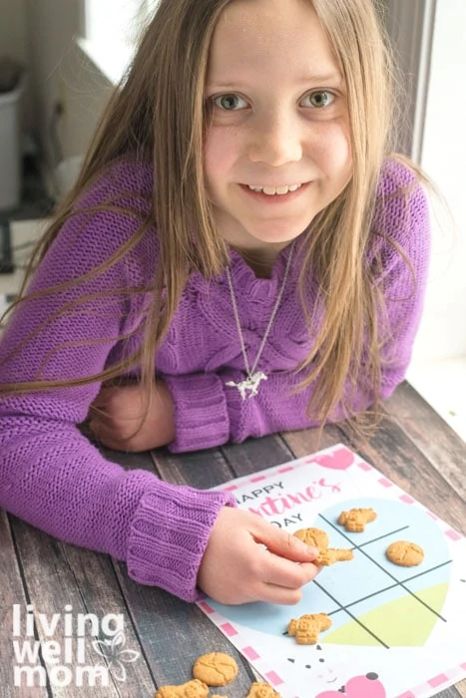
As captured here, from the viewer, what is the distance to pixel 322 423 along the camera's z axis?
110cm

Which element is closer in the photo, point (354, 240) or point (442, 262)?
point (354, 240)

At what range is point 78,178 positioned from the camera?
1.08 meters

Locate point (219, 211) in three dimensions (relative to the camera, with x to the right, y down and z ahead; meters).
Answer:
(-0.01, -0.14, 1.00)

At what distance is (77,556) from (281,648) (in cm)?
23

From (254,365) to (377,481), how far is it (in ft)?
0.63

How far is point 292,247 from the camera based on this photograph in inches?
41.1

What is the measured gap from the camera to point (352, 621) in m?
0.85

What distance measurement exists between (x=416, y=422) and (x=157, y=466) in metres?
0.31

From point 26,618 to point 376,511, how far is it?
36 centimetres

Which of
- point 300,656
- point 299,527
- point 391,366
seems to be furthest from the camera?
point 391,366

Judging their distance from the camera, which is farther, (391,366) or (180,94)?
(391,366)

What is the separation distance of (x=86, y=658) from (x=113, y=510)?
0.48ft

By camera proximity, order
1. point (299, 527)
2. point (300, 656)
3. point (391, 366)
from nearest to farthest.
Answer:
1. point (300, 656)
2. point (299, 527)
3. point (391, 366)

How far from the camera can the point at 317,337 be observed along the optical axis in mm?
1059

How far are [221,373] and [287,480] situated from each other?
161 millimetres

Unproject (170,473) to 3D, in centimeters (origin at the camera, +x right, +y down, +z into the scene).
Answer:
(-7, 13, 106)

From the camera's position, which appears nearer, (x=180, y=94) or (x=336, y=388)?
(x=180, y=94)

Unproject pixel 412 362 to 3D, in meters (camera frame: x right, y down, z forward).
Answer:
(0.24, 0.02, 1.29)

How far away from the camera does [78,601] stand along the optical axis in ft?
2.87

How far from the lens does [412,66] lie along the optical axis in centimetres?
110

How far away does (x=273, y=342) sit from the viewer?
3.59ft

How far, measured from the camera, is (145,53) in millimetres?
958
